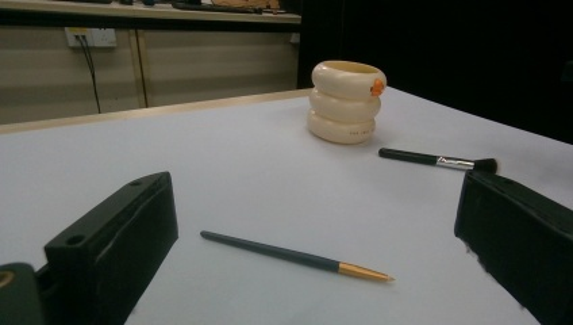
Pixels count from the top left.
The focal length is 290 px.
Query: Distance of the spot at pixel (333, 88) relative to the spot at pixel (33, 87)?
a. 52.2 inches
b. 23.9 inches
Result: a
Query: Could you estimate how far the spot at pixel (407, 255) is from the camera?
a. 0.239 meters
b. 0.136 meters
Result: a
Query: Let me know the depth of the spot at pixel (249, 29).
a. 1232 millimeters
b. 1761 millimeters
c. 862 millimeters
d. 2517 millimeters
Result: a
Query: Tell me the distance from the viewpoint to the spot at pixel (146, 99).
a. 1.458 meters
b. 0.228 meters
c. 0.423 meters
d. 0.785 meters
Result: a
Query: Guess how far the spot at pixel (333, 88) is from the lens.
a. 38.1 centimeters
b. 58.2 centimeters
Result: a
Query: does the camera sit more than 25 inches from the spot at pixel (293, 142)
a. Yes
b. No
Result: b
